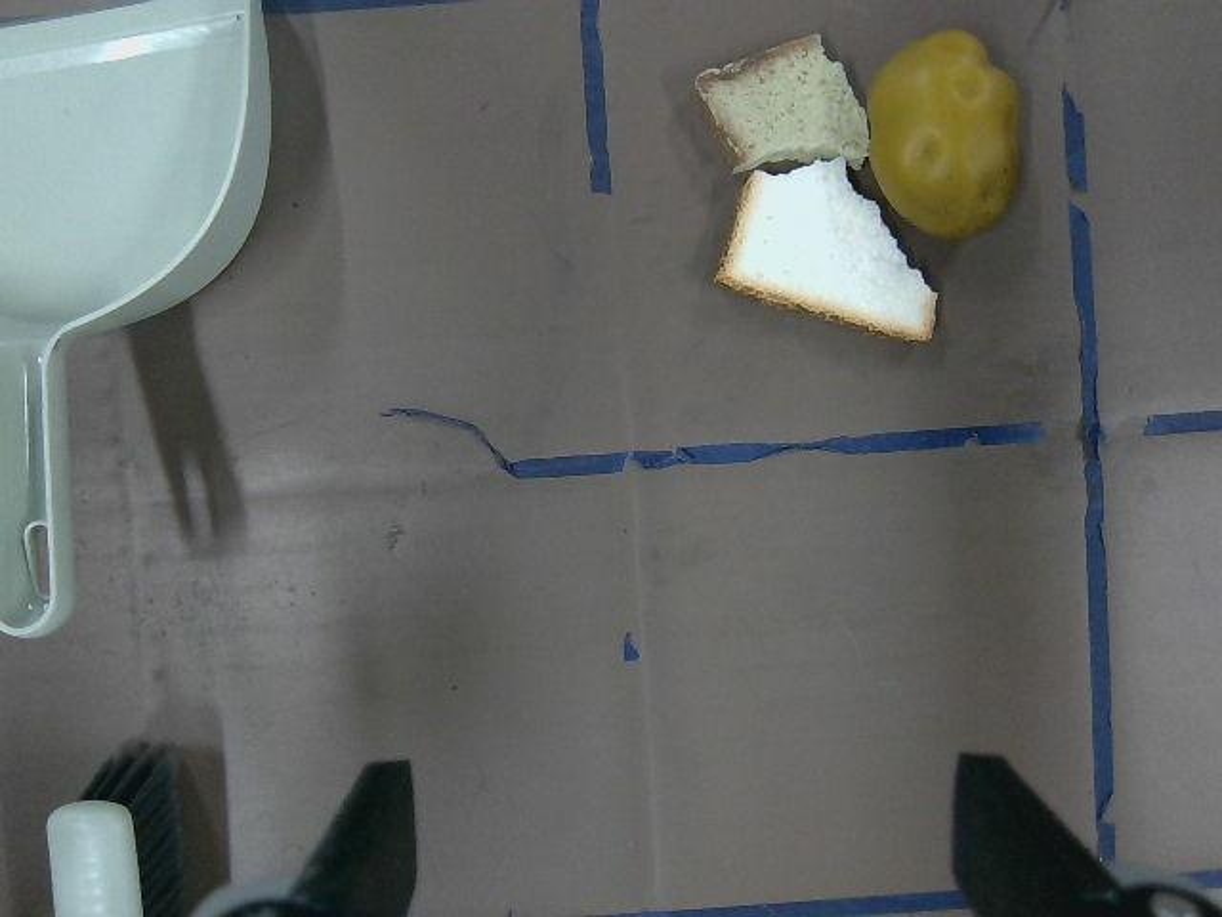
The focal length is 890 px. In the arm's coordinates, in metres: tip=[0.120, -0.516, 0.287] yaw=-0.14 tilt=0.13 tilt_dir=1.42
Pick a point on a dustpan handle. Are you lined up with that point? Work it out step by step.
Dustpan handle: at (35, 497)
Where the gripper would land: (641, 583)
Gap right in the image ~ -0.259 m
Gap up in the image ~ 0.051 m
Image right, in the arm's axes = (cos(yaw), sin(yaw)) = (cos(-0.14), sin(-0.14)) = (0.990, -0.140)
Image up, in the arm's axes = (-sin(yaw), cos(yaw)) = (0.140, 0.990)
Move = gap right * image right + gap up * image up = -0.259 * (0.990, -0.140) + 0.051 * (0.140, 0.990) = (-0.249, 0.087) m
Target = tip + move = (0.120, -0.516) + (-0.249, 0.087) = (-0.129, -0.429) m
Length of the move = sqrt((-0.249)**2 + 0.087**2) = 0.264 m
Lined up (within 0.02 m)? 0.264 >= 0.02, so no
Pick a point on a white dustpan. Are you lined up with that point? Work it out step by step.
White dustpan: at (138, 106)
Where the gripper would land: (641, 583)
Gap right in the image ~ -0.243 m
Gap up in the image ~ 0.242 m
Image right, in the arm's axes = (cos(yaw), sin(yaw)) = (cos(-0.14), sin(-0.14)) = (0.990, -0.140)
Image up, in the arm's axes = (-sin(yaw), cos(yaw)) = (0.140, 0.990)
Move = gap right * image right + gap up * image up = -0.243 * (0.990, -0.140) + 0.242 * (0.140, 0.990) = (-0.207, 0.274) m
Target = tip + move = (0.120, -0.516) + (-0.207, 0.274) = (-0.087, -0.242) m
Length of the move = sqrt((-0.207)**2 + 0.274**2) = 0.343 m
Lined up (within 0.02 m)? 0.343 >= 0.02, so no
